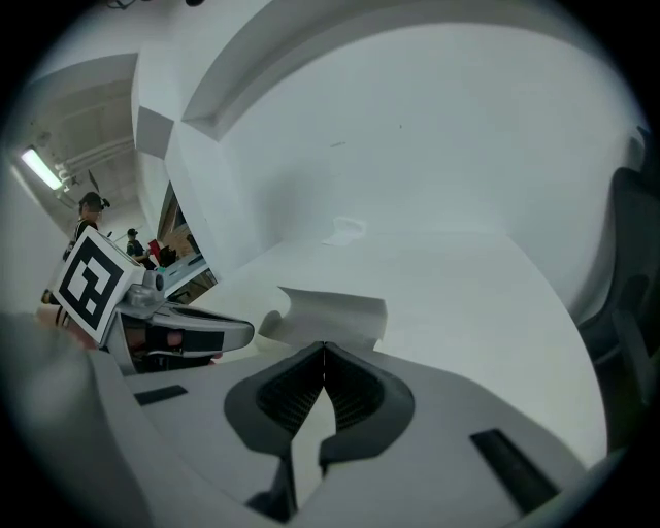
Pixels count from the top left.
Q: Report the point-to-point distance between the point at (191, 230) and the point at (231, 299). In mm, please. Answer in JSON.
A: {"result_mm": 805}
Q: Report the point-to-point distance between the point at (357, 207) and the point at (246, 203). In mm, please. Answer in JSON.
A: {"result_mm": 548}
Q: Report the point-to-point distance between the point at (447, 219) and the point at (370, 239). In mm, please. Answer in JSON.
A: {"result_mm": 216}
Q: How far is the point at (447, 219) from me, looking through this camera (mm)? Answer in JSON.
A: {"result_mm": 341}
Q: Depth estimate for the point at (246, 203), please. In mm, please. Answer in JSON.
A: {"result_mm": 673}
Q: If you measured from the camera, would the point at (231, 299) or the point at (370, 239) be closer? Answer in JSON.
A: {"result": "point at (231, 299)"}
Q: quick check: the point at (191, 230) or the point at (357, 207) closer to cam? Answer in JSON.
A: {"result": "point at (357, 207)"}
